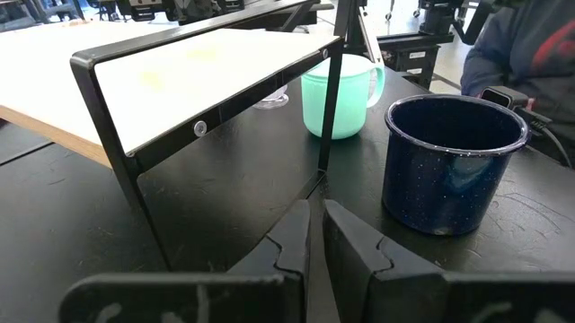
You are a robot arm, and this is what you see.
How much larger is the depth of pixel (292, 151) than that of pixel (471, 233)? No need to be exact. 13 centimetres.
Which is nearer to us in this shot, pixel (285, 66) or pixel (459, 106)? Pixel (285, 66).
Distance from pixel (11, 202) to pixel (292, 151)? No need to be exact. 33 centimetres.
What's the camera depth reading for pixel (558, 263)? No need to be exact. 23 centimetres.
